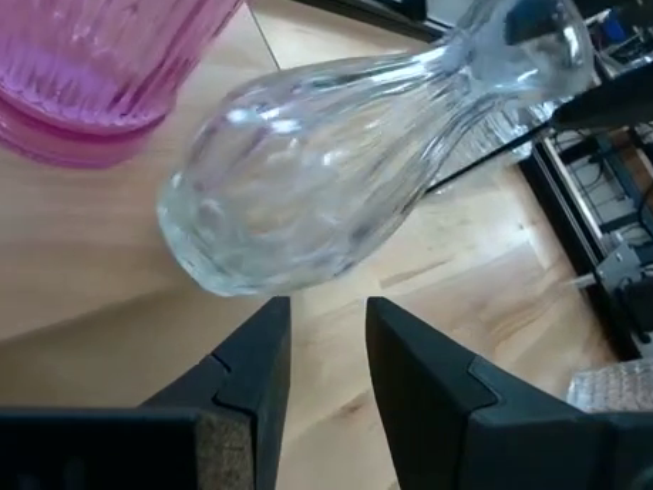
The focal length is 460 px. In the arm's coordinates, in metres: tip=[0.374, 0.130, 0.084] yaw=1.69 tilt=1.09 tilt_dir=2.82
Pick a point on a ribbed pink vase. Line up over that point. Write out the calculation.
Ribbed pink vase: pixel (67, 53)
Where the gripper would land: (224, 368)
Gap right in the image ≈ -0.072 m
Gap up in the image ≈ 0.058 m
Image right, in the arm's axes = (cos(yaw), sin(yaw)) = (cos(1.69), sin(1.69)) = (-0.119, 0.993)
Image up, in the arm's axes = (-sin(yaw), cos(yaw)) = (-0.993, -0.119)
Move = gap right · image right + gap up · image up = -0.072 · (-0.119, 0.993) + 0.058 · (-0.993, -0.119) = (-0.049, -0.078) m
Goal = tip + move = (0.374, 0.130) + (-0.049, -0.078) = (0.325, 0.052) m
Length of the move = √((-0.049)² + (-0.078)²) = 0.092 m
Lined up already (within 0.02 m)? 0.092 ≥ 0.02, so no
